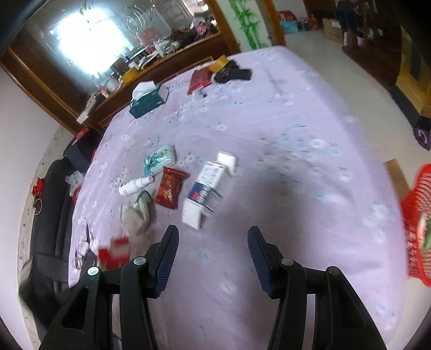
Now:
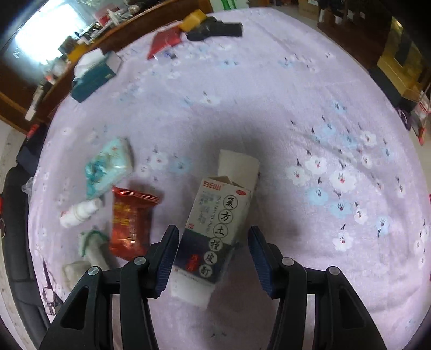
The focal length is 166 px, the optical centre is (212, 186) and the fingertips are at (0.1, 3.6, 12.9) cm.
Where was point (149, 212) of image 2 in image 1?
[181, 182]
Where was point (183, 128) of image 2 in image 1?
[205, 142]
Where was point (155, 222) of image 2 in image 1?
[183, 187]
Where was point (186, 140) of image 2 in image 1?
[206, 149]
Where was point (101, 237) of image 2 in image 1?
[149, 196]
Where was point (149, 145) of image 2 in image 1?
[186, 150]
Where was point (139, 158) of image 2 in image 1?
[179, 157]
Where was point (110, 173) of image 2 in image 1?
[161, 162]
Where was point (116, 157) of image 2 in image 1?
[166, 154]
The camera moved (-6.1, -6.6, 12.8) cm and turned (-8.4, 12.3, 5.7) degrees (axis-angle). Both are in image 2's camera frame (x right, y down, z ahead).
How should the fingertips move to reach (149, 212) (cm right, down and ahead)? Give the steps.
In image 1: (181, 182)
Lens distortion: small
Without the rotation = (181, 182) rotated by (8.4, -12.3, -5.7) degrees = (140, 161)
Disparity in y = 161 - 212 = -51 px
Pixels from centre = 161 - 186 = -25 px
Depth = (focal length × move down - pixels from centre × move ahead) / disparity = (166 × (-6.6) - (-25) × 12.8) / (-51) = (-1095.6 - (-320)) / (-51) = -775.6 / (-51) = 15.2 cm
Right of the camera ≈ -6.2 cm
Down from the camera ≈ 2.6 cm
From the fingertips = (right, down, depth) - fingertips = (-6.2, 2.6, 15.2) - (0.1, 3.6, 12.9) = (-6.3, -1.0, 2.3) cm
Would the fingertips close on that exact spot? no
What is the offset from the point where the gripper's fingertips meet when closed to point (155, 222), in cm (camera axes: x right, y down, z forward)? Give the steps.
In image 1: (183, 187)
Lens distortion: small
Without the rotation = (183, 187) rotated by (8.4, -12.3, -5.7) degrees = (143, 167)
Disparity in y = 167 - 222 = -55 px
Pixels from centre = 167 - 186 = -19 px
Depth = (focal length × move down - pixels from centre × move ahead) / disparity = (166 × (-6.6) - (-19) × 12.8) / (-55) = (-1095.6 - (-243.2)) / (-55) = -852.4 / (-55) = 15.5 cm
Right of the camera ≈ -5.7 cm
Down from the camera ≈ 3.6 cm
From the fingertips = (right, down, depth) - fingertips = (-5.7, 3.6, 15.5) - (0.1, 3.6, 12.9) = (-5.8, 0.0, 2.6) cm
Would the fingertips close on that exact spot? no
